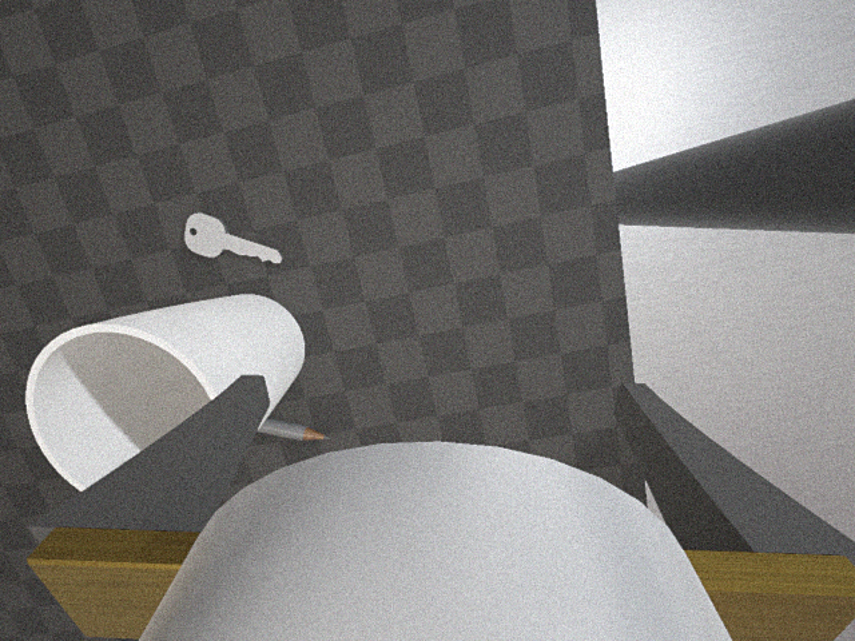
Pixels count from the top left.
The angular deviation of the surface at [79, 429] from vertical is 3 degrees.
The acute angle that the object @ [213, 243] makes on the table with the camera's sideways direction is 18 degrees.
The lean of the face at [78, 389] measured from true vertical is 3 degrees.
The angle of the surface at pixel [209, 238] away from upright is 90 degrees.
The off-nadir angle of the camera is 15 degrees.
